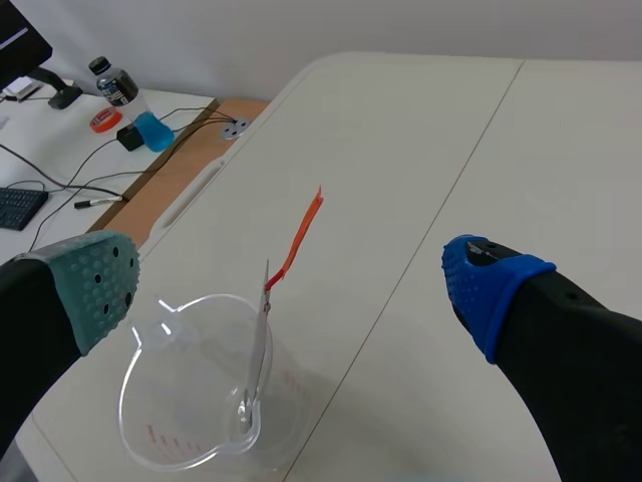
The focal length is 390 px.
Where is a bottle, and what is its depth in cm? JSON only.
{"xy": [114, 82], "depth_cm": 80.9}
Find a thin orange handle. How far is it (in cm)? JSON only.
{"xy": [317, 201], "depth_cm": 37.3}
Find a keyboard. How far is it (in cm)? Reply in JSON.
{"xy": [21, 205], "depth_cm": 98.3}
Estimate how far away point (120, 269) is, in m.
0.107
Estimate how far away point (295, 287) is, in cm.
33.0
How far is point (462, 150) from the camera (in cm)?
35.7
